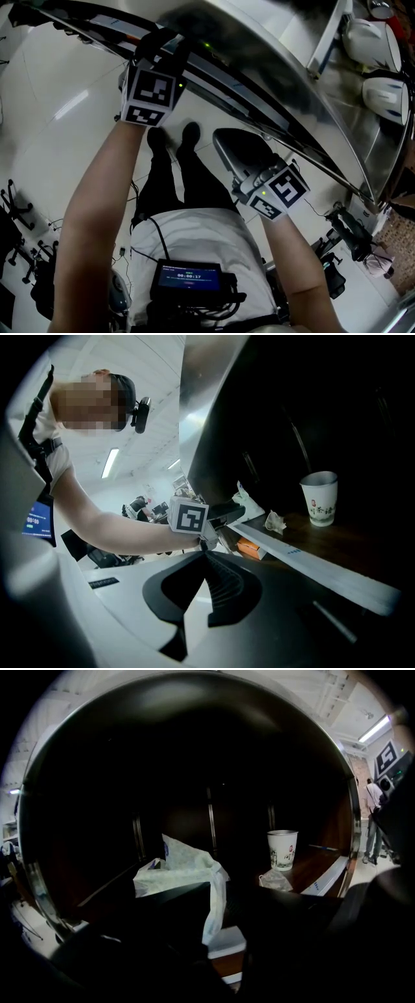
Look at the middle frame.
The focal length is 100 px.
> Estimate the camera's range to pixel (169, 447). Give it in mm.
3352 millimeters, roughly.
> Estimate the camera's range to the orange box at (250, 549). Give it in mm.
441 millimeters, roughly.
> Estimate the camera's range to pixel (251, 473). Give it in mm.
584 millimeters, roughly.
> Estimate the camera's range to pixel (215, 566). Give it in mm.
83 millimeters, roughly.
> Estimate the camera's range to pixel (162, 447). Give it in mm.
3038 millimeters, roughly.
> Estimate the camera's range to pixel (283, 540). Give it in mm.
154 millimeters, roughly.
